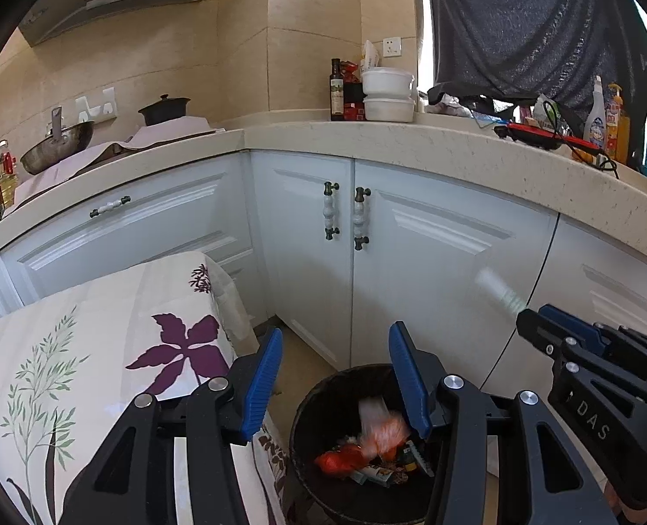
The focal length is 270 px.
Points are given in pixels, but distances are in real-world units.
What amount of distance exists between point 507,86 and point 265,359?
38.21 inches

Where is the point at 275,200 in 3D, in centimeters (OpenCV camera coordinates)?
(-13.0, -16.9, 70.2)

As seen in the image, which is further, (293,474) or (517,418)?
(293,474)

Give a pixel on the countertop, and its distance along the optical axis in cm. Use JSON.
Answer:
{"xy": [463, 148], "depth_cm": 26.6}

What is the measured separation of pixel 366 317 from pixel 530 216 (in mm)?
414

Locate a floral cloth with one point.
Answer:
(94,330)

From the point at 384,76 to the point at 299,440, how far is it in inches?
37.79

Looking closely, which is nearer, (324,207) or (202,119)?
(324,207)

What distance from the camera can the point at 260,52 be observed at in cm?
67.1

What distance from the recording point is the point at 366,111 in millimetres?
808

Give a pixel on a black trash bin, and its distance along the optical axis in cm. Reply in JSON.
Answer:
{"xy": [308, 413], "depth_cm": 35.6}

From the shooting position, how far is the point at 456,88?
627 millimetres

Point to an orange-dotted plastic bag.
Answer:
(378, 430)

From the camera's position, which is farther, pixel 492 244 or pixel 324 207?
pixel 324 207

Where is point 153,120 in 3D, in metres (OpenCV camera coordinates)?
(-0.590, -0.484, 0.679)

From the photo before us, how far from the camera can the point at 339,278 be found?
0.613 meters

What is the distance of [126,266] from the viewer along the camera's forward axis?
57.6 centimetres

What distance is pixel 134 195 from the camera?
0.533m

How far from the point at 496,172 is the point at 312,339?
0.760 m

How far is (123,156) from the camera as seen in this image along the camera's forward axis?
0.506 meters

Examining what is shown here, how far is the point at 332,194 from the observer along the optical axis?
51.3 centimetres
